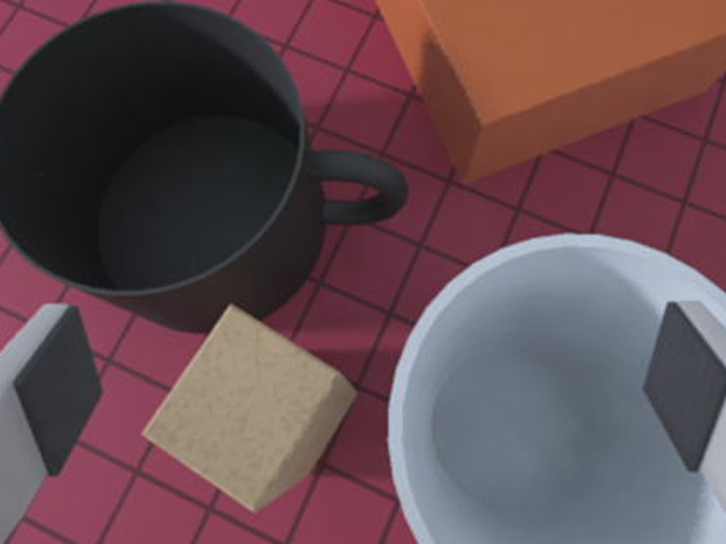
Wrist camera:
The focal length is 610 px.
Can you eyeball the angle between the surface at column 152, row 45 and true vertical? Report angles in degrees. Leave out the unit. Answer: 0
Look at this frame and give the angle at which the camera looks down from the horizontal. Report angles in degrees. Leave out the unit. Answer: 76
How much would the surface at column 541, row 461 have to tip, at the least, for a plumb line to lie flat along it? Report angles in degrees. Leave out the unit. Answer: 90
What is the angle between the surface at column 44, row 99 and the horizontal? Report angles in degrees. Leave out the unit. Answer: 90
